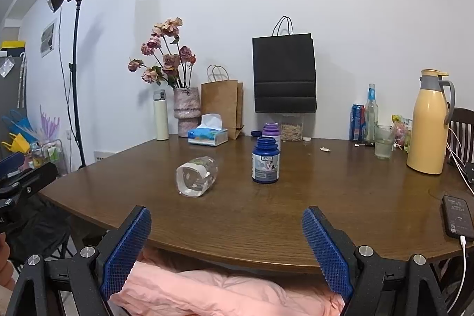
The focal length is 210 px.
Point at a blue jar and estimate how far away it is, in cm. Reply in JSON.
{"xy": [265, 155], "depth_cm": 45.6}
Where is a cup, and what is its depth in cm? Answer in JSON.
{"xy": [383, 132], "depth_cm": 57.0}
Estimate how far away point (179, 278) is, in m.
0.24
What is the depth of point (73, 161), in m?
1.53
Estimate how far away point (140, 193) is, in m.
0.43
